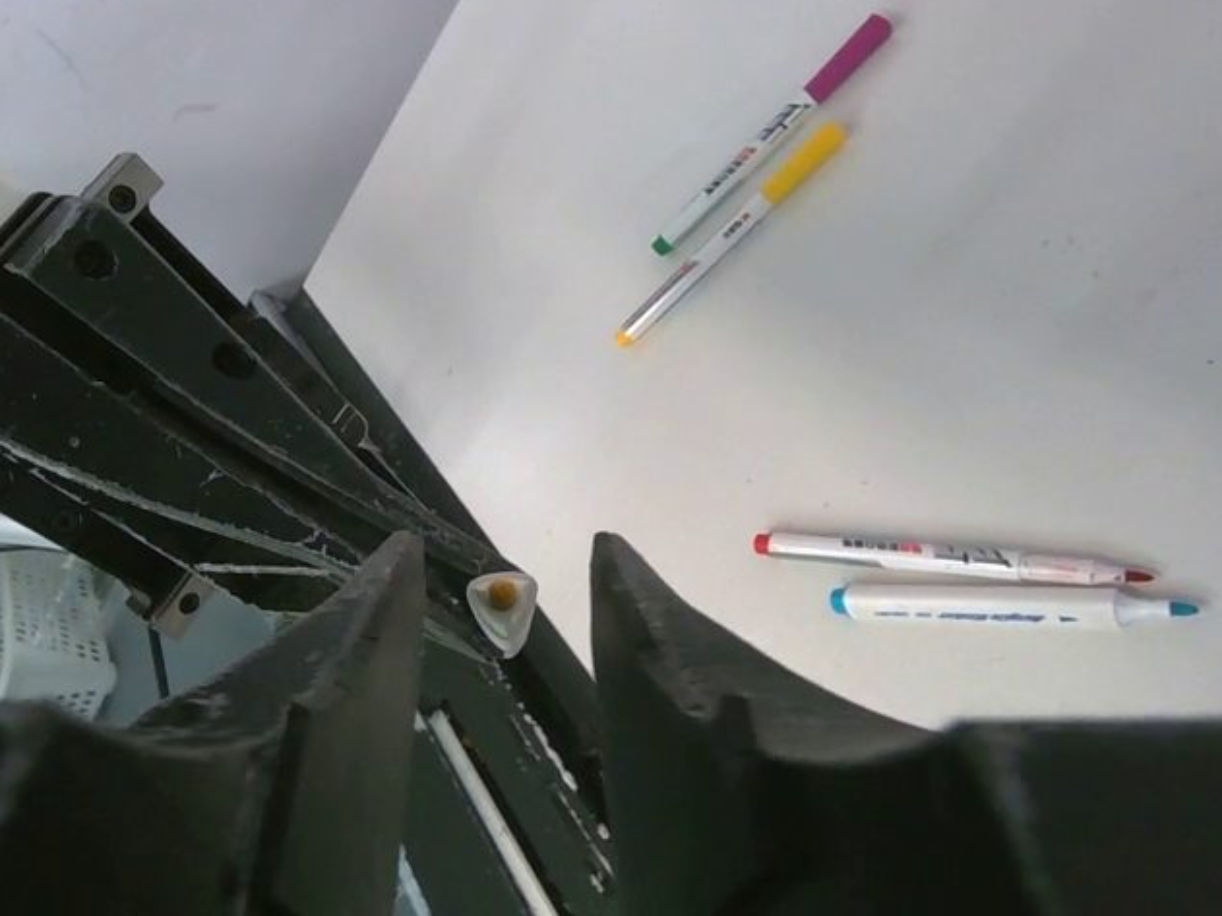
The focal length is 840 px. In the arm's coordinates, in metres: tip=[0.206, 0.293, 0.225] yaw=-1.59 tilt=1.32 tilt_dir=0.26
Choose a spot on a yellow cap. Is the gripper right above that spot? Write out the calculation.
Yellow cap: pixel (814, 152)
Spot straight below the gripper: (956, 628)
Gap right in the picture ≈ -0.027 m
Gap up in the picture ≈ 0.214 m
Picture right, in the arm's axes = (cos(yaw), sin(yaw)) = (cos(-1.59), sin(-1.59)) = (-0.019, -1.000)
Picture up, in the arm's axes = (-sin(yaw), cos(yaw)) = (1.000, -0.019)
Move = gap right × picture right + gap up × picture up = -0.027 × (-0.019, -1.000) + 0.214 × (1.000, -0.019) = (0.215, 0.023) m
New position = tip + move = (0.206, 0.293) + (0.215, 0.023) = (0.421, 0.316) m
Distance to move = √(0.215² + 0.023²) = 0.216 m
Lined up (within 0.02 m)? 0.216 ≥ 0.02, so no
